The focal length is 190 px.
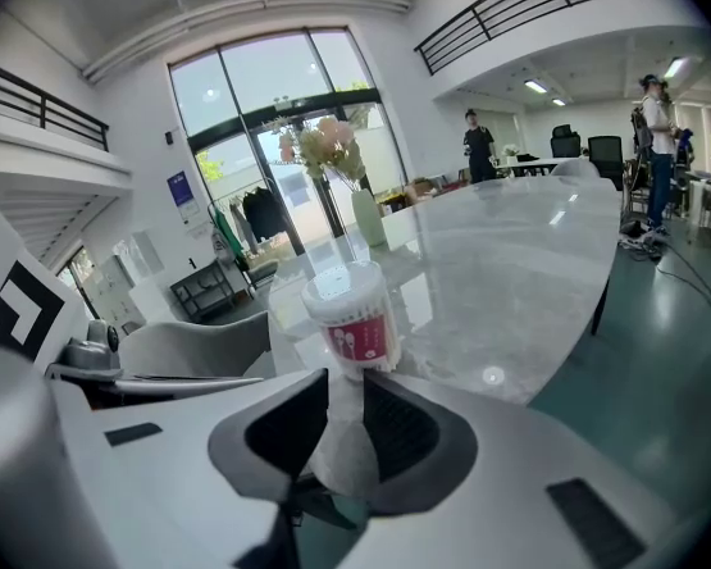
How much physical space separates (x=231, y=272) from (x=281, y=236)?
98.4 cm

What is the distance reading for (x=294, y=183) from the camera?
279.9 cm

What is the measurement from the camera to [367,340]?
0.113 metres

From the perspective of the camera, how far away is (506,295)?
0.159 metres

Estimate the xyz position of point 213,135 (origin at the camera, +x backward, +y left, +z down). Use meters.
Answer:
(-2.008, 2.109, -2.233)

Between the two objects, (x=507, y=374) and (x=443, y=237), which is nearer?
(x=507, y=374)

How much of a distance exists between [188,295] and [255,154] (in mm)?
2351

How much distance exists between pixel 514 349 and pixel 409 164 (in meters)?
3.975

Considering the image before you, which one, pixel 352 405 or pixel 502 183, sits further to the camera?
pixel 502 183

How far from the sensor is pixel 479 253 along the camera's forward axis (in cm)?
24.5

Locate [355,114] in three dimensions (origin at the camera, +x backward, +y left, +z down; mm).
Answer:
(-2799, -37, -3062)

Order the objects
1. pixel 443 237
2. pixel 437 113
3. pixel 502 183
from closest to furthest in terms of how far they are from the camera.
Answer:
pixel 443 237 < pixel 502 183 < pixel 437 113

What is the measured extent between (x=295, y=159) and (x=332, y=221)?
298.1 centimetres

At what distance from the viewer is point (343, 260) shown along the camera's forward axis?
1.368 feet

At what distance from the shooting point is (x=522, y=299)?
14.7 centimetres

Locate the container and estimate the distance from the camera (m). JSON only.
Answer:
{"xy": [352, 308], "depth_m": 0.115}

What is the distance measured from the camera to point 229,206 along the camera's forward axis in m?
2.279

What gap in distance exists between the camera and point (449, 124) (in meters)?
3.175
